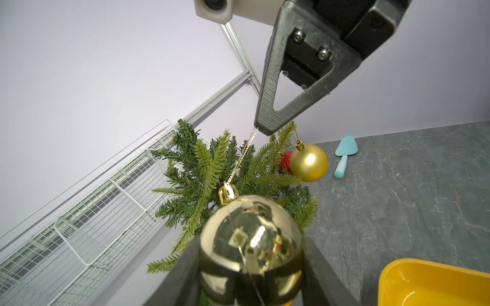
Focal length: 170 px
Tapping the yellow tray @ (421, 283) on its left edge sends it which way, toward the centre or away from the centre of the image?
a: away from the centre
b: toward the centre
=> a: away from the centre
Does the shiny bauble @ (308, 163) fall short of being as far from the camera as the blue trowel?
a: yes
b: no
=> a: yes
